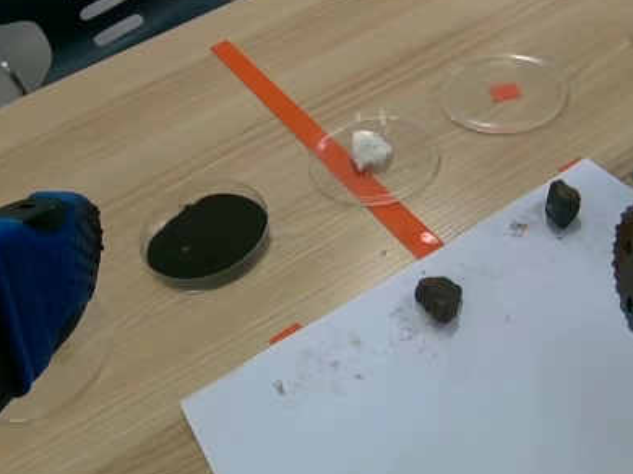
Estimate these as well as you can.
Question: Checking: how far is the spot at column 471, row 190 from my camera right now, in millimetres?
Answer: Estimated at 420 mm.

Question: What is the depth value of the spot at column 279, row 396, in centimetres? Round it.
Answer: Looks like 34 cm.

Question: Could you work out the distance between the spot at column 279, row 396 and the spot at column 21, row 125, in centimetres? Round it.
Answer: The distance is about 38 cm.

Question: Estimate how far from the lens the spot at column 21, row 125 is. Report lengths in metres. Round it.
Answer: About 0.56 m.

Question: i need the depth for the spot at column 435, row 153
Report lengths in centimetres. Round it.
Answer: Depth: 45 cm.

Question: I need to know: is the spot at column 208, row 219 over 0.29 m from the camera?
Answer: yes

